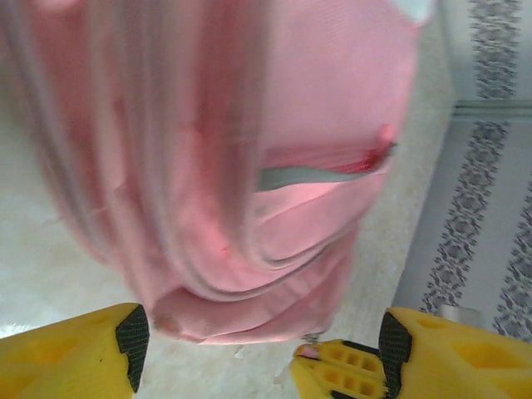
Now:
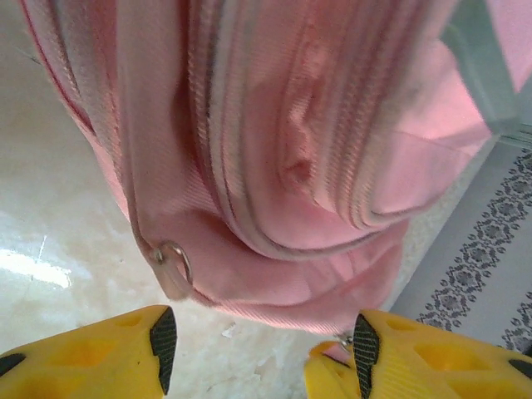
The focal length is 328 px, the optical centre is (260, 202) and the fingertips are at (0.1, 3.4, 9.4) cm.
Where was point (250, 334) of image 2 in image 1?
[259, 351]
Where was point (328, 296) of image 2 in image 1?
[287, 312]
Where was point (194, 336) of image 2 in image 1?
[211, 363]
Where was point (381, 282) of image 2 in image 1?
[333, 289]
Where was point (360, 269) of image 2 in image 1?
[314, 284]
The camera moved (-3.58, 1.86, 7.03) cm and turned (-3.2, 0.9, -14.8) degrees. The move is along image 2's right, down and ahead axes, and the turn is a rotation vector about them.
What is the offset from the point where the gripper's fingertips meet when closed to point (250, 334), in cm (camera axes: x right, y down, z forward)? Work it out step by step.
Match in image 1: (259, 351)
Lens distortion: small
Without the rotation = (259, 351) rotated by (3.2, -0.9, 14.8) degrees = (219, 324)
Shift in x = 219 − 250 = -31 px
Pixels from centre = 219 − 260 = -41 px
Depth = (focal length × move right − pixels from centre × move ahead) ÷ shift = (328 × (-3.58) − (-41) × 7.03) ÷ (-31) = (-1174.24 − (-288.23)) ÷ (-31) = -886.01 ÷ (-31) = 28.6 cm
Right of the camera = (x − centre x) × depth ÷ focal length = (250 − 260) × 28.6 ÷ 328 = -0.9 cm
Down from the camera = (y − centre y) × depth ÷ focal length = (334 − 202) × 28.6 ÷ 328 = 11.5 cm
From the fingertips = (right, down, depth) − fingertips = (-0.9, 11.5, 28.6) − (0.1, 3.4, 9.4) = (-1.0, 8.1, 19.2) cm
Is that point where the fingertips would close? no
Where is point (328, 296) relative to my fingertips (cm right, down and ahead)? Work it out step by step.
Match in image 1: (287, 312)
Lens distortion: small
Without the rotation = (287, 312) rotated by (3.2, -0.9, 14.8) degrees = (255, 295)
Shift in x = 255 − 328 = -73 px
Pixels from centre = 255 − 260 = -5 px
Depth = (focal length × move right − pixels from centre × move ahead) ÷ shift = (328 × (-3.58) − (-5) × 7.03) ÷ (-73) = (-1174.24 − (-35.15)) ÷ (-73) = -1139.09 ÷ (-73) = 15.6 cm
Right of the camera = (x − centre x) × depth ÷ focal length = (328 − 260) × 15.6 ÷ 328 = 3.2 cm
Down from the camera = (y − centre y) × depth ÷ focal length = (296 − 202) × 15.6 ÷ 328 = 4.5 cm
From the fingertips = (right, down, depth) − fingertips = (3.2, 4.5, 15.6) − (0.1, 3.4, 9.4) = (3.1, 1.1, 6.2) cm
Is that point where the fingertips would close? no
